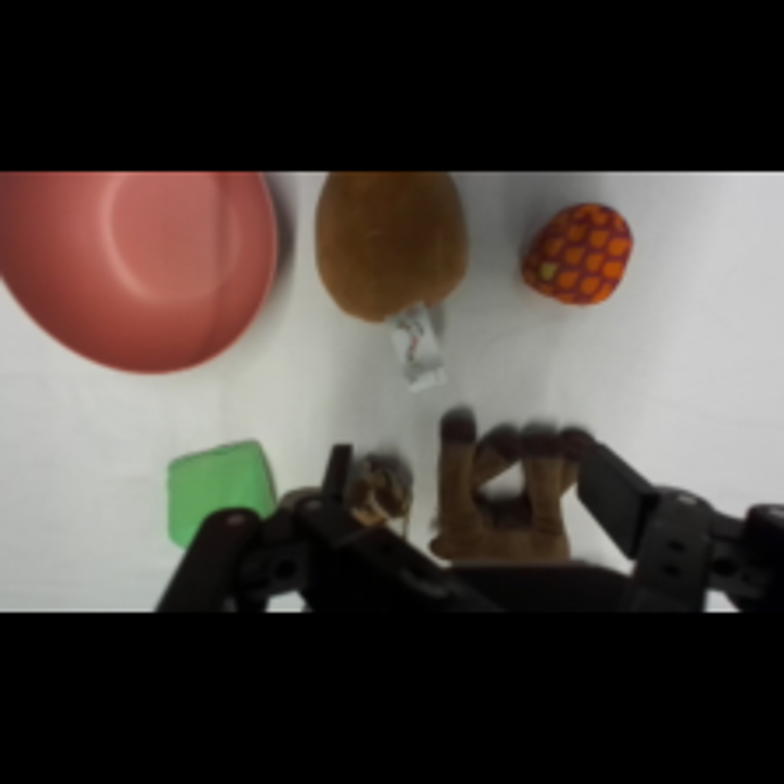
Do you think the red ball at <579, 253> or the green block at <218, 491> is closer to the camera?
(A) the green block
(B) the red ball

B

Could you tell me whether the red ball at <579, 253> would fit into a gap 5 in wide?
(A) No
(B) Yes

B

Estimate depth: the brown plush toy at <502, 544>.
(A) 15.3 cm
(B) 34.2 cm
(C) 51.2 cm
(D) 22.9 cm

B

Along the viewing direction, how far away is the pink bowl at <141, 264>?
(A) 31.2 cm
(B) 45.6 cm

A

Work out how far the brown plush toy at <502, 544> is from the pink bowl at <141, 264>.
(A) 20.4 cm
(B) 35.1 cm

B

